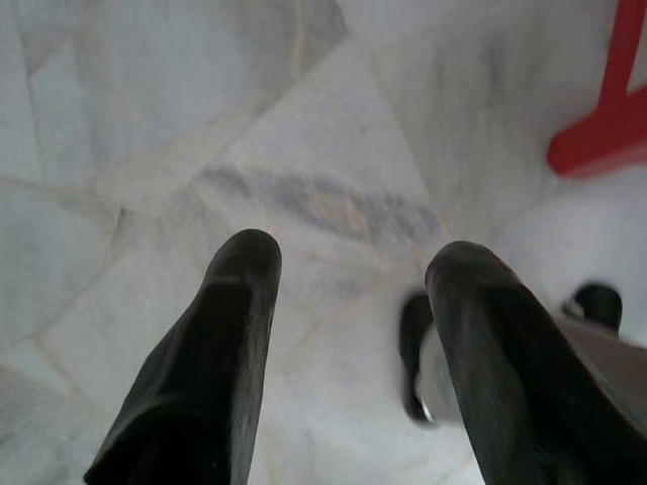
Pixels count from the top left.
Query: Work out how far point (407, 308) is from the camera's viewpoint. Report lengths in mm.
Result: 647
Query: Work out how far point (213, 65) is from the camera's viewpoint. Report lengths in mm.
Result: 670
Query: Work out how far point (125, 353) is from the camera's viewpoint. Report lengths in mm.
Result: 706
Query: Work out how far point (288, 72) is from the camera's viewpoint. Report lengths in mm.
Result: 657
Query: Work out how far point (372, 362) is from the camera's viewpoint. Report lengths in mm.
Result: 655
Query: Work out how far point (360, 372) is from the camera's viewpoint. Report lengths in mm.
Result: 658
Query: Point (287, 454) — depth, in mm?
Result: 676
